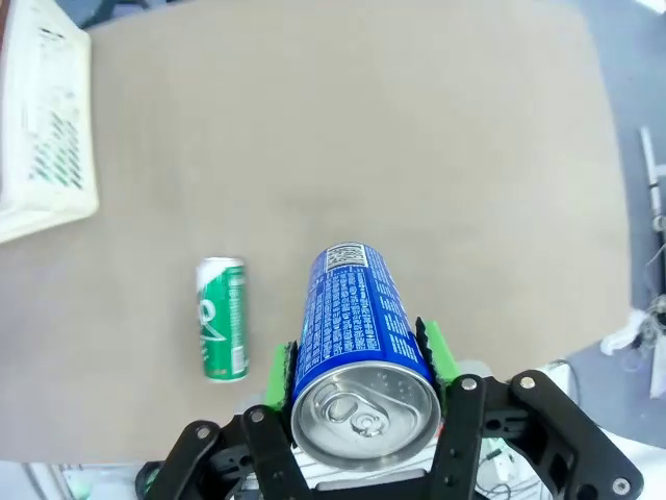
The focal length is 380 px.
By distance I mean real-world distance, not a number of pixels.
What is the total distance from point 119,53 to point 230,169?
223 mm

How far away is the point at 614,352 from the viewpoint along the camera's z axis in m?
1.709

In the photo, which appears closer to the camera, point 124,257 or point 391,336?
point 391,336

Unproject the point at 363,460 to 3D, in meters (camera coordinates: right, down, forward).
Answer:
(0.010, 0.070, 0.116)

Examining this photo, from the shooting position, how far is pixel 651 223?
1.686 meters

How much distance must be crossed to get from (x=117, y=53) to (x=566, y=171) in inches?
25.83

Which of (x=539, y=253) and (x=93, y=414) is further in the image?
(x=539, y=253)

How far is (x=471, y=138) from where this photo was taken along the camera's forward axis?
46.2cm

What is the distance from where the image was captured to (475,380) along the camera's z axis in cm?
10.5

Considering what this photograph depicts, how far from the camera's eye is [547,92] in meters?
0.477

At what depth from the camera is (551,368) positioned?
25.81 inches

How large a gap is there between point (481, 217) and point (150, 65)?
0.468 m

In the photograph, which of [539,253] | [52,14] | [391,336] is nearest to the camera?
[391,336]

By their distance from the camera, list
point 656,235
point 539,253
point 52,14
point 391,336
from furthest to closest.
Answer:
point 656,235 → point 539,253 → point 52,14 → point 391,336

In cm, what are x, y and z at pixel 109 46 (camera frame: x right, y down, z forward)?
(-28.8, -27.0, 37.1)

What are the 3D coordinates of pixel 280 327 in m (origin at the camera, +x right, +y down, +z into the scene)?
(-0.063, 0.085, 0.441)

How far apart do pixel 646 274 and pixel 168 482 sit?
251.8 centimetres

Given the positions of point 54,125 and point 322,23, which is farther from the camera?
point 322,23

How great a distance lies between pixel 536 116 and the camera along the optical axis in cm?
47.7

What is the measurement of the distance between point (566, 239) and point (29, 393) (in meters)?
0.828

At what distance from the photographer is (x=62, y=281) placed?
1.275 ft

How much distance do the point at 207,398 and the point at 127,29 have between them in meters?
0.487

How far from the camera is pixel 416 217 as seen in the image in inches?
18.03
